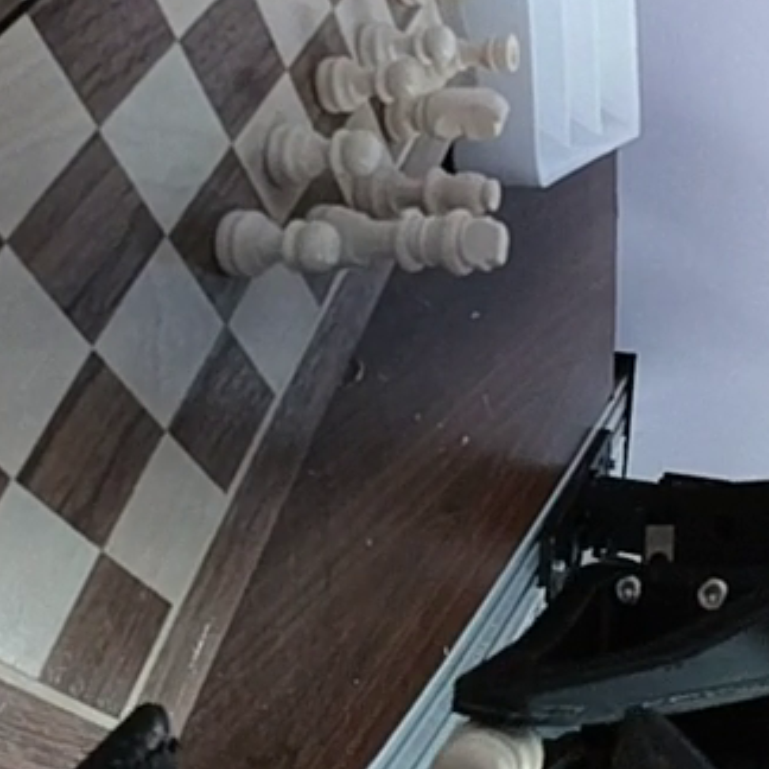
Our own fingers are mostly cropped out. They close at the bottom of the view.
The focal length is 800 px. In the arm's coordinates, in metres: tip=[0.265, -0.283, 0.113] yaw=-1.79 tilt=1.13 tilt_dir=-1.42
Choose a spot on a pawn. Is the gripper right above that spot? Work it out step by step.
Pawn: pixel (255, 243)
Where the gripper would land: (1, 602)
Gap right in the image ≈ 0.067 m
Gap up in the image ≈ 0.065 m
Image right, in the arm's axes = (cos(yaw), sin(yaw)) = (cos(-1.79), sin(-1.79)) = (-0.217, -0.976)
Image up, in the arm's axes = (-sin(yaw), cos(yaw)) = (0.976, -0.217)
Move = gap right · image right + gap up · image up = 0.067 · (-0.217, -0.976) + 0.065 · (0.976, -0.217) = (0.049, -0.079) m
New position = tip + move = (0.265, -0.283) + (0.049, -0.079) = (0.314, -0.362) m
Length of the move = √(0.049² + (-0.079)²) = 0.093 m
Lined up (within 0.02 m)? 0.093 ≥ 0.02, so no
